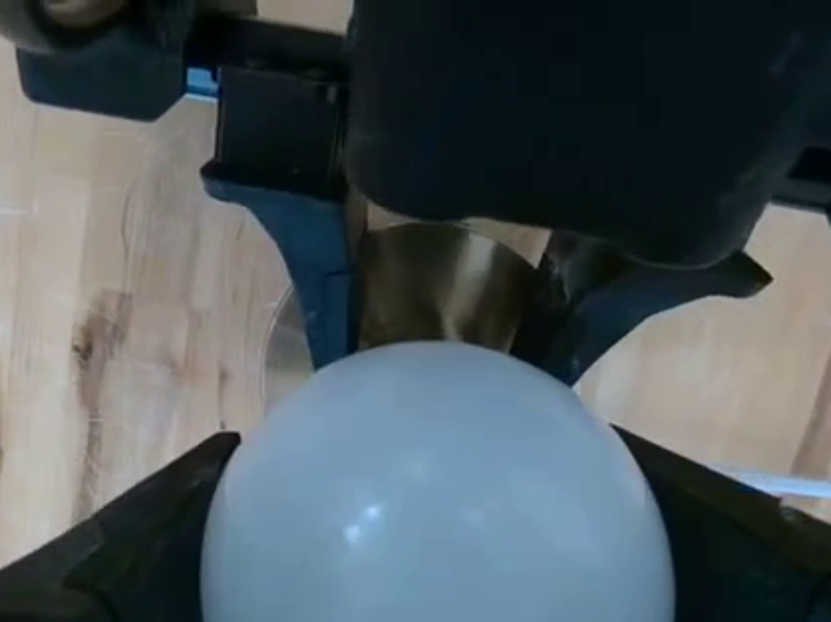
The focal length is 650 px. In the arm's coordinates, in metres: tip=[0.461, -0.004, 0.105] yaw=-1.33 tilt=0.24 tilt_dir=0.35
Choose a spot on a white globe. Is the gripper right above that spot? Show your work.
White globe: at (440, 559)
Where the gripper would land: (418, 468)
Error right in the image ≈ 0.000 m
Error up in the image ≈ 0.000 m
Image right, in the arm's axes = (cos(yaw), sin(yaw)) = (cos(-1.33), sin(-1.33)) = (0.238, -0.971)
Image up, in the arm's axes = (-sin(yaw), cos(yaw)) = (0.971, 0.238)
Move = error right × image right + error up × image up = 0.000 × (0.238, -0.971) + 0.000 × (0.971, 0.238) = (0.000, 0.000) m
New position = tip + move = (0.461, -0.004) + (0.000, 0.000) = (0.461, -0.004) m
Distance to move = √(0.000² + 0.000²) = 0.000 m
Lined up (within 0.02 m)? 0.000 < 0.02, so yes
